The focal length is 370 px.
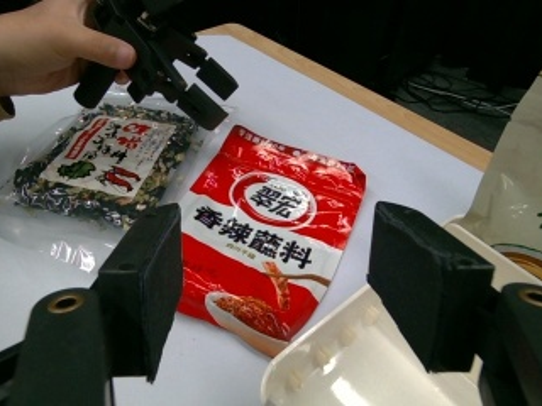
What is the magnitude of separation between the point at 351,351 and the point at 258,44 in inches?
21.74

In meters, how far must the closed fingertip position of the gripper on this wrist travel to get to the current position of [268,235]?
0.216

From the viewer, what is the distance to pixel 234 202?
0.350 meters

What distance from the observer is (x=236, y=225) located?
1.086 feet

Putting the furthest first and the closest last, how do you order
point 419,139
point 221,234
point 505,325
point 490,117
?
point 490,117, point 419,139, point 221,234, point 505,325

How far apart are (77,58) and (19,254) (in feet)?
0.564

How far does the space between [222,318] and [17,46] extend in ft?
0.865

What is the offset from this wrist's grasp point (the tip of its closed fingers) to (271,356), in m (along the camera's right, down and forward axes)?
(-0.001, 0.100, 0.144)

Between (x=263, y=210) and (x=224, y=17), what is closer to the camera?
(x=263, y=210)

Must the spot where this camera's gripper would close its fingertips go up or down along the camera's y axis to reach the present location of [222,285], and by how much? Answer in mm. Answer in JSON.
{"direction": "down", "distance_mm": 54}

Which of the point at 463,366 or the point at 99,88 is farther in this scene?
the point at 99,88

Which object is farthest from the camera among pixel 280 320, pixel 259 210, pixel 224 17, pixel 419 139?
pixel 224 17

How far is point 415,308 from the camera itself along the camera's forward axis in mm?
81

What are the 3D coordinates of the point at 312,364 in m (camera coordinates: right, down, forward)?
(0.027, 0.108, 0.247)

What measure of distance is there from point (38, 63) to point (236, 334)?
265 millimetres

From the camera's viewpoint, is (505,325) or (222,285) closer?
(505,325)

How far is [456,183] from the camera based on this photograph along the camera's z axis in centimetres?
40.3

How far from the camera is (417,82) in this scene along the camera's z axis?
195.8 centimetres

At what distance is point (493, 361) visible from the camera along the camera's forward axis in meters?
0.069

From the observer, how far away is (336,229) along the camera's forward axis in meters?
0.341

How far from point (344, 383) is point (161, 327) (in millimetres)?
209

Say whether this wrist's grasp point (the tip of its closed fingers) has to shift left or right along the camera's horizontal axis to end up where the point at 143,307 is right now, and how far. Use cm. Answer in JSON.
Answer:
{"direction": "left", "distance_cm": 2.5}

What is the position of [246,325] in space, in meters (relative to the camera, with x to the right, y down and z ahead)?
(-0.018, 0.086, 0.257)

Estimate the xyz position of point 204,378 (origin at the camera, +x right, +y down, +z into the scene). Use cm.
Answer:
(-4.5, 11.9, 24.6)

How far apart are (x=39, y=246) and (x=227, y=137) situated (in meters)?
0.208

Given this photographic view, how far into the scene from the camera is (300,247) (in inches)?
12.70

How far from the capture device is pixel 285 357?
0.209 meters
